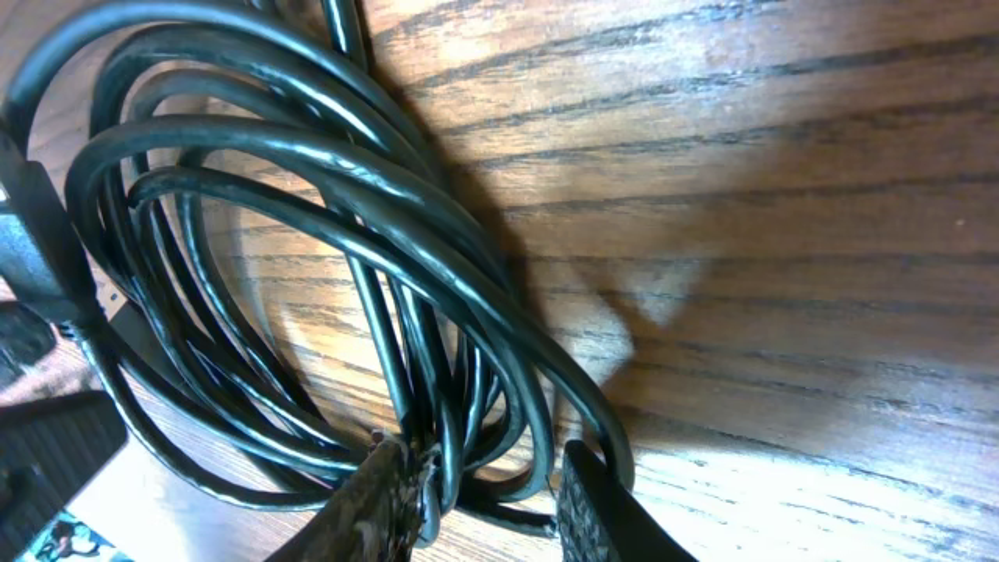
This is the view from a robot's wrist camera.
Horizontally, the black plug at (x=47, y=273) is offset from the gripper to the left.
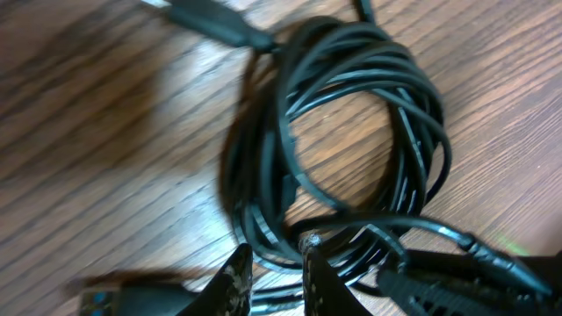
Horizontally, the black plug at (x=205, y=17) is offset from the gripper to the left.
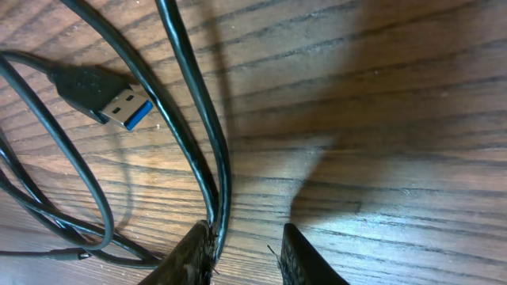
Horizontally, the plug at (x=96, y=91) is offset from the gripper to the left.
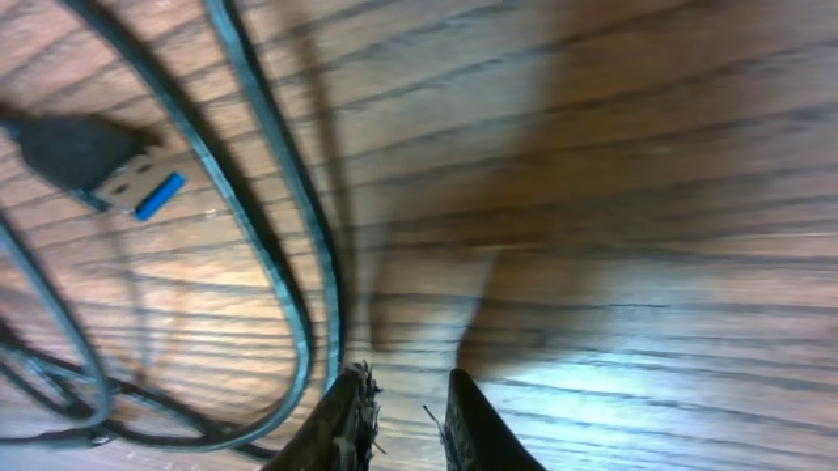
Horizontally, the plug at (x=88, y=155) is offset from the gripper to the left.
